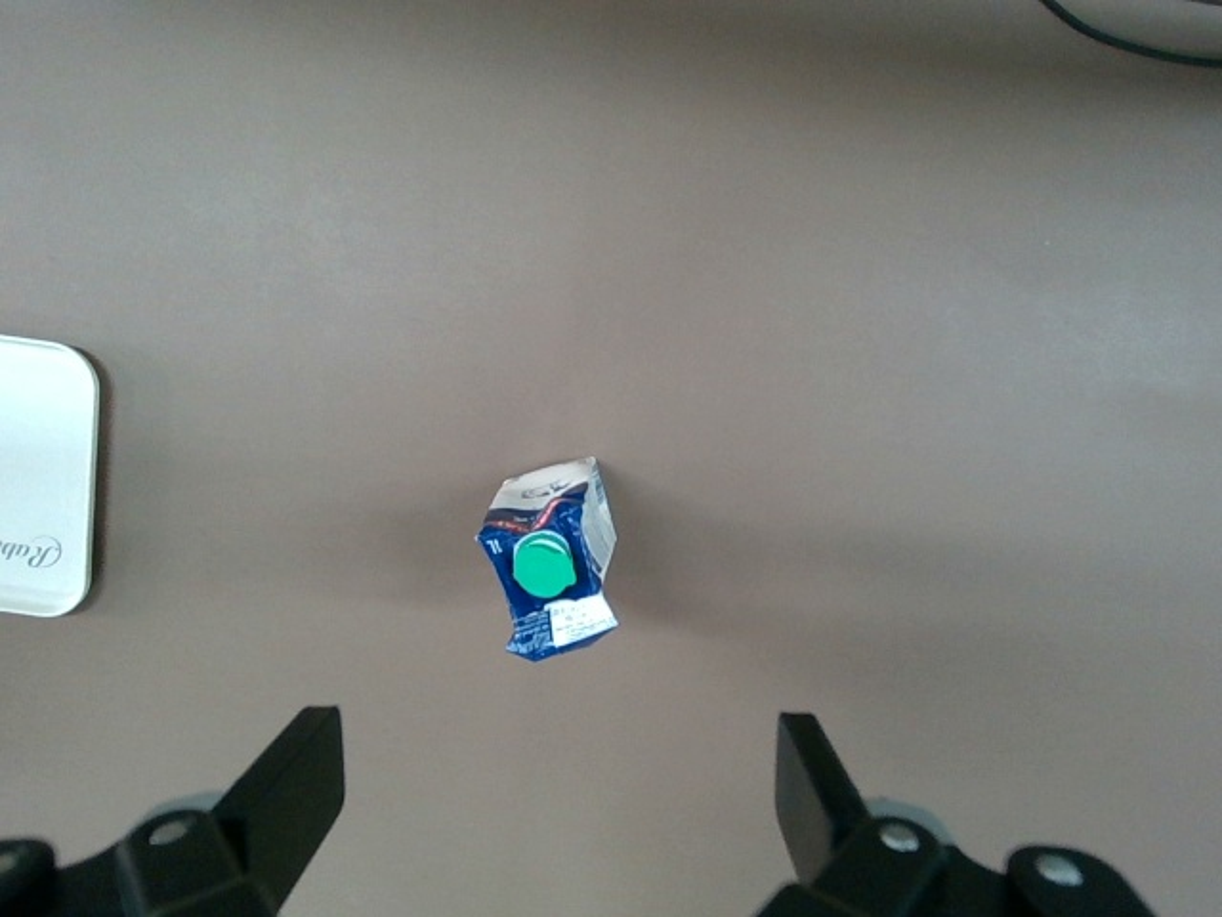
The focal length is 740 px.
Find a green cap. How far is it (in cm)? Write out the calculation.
Location: (545, 572)
Opposite edges: (544, 532), (544, 597)
Apparent size = 597 - 532 = 65 px
Actual size ≈ 3.4 cm
Distance from the camera = focal length * actual size / apparent size = 740 * 3.4 / 65 = 38.7 cm
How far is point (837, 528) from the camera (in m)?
0.580
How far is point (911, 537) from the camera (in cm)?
58.0
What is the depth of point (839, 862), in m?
0.101
